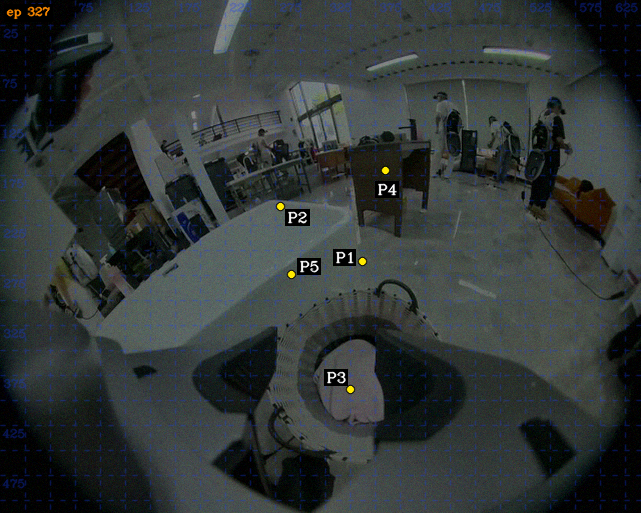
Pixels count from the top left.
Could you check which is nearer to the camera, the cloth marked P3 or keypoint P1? the cloth marked P3
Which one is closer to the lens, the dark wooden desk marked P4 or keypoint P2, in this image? keypoint P2
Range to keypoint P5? 13.8 in
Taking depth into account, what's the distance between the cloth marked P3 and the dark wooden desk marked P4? 51.6 in
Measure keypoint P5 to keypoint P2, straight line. 23.6 in
